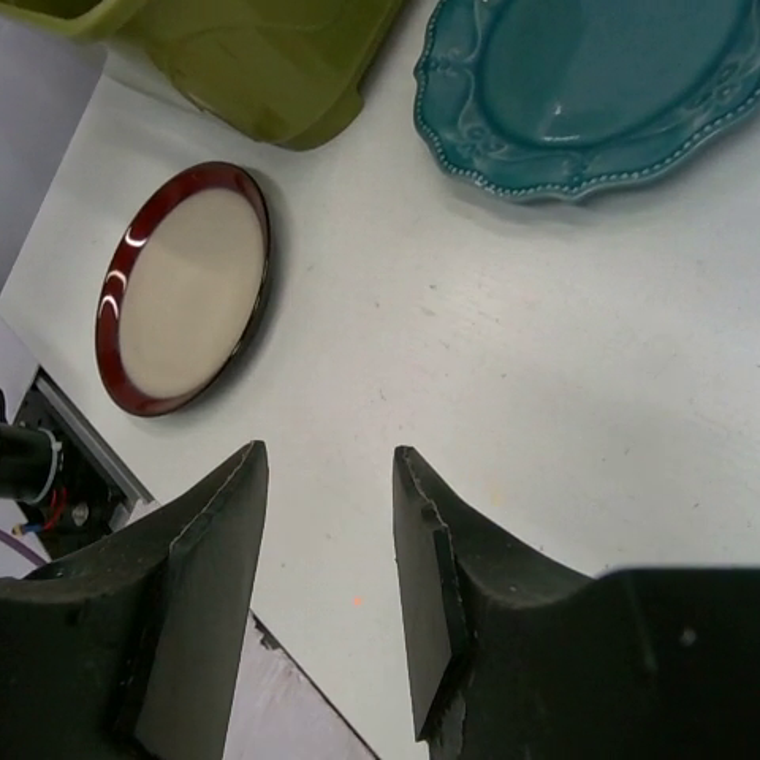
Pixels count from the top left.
the olive-green bin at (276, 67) left-right relation to gripper = left
the plate at (550, 98) left/right of gripper = right
forward TCP travel left to the olive-green bin (centimetres) = 28.8
the plate at (550, 98) observed depth (centimetres) = 32.8
